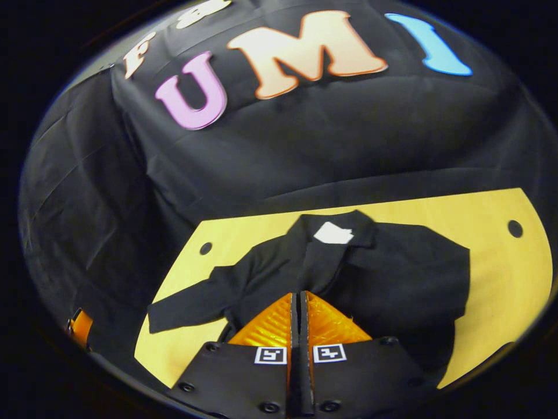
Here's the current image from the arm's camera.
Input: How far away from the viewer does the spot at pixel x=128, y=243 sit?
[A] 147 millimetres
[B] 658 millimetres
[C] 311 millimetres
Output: B
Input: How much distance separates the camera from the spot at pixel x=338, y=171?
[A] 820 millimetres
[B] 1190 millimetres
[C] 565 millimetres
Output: C
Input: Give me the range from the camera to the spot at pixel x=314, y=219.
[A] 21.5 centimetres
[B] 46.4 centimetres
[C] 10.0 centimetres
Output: B
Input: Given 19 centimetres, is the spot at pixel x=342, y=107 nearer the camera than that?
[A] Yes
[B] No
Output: B
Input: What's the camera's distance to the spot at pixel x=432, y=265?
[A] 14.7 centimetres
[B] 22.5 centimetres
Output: B
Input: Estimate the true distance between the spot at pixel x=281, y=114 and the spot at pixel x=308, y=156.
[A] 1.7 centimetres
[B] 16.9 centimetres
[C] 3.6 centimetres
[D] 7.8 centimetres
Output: B
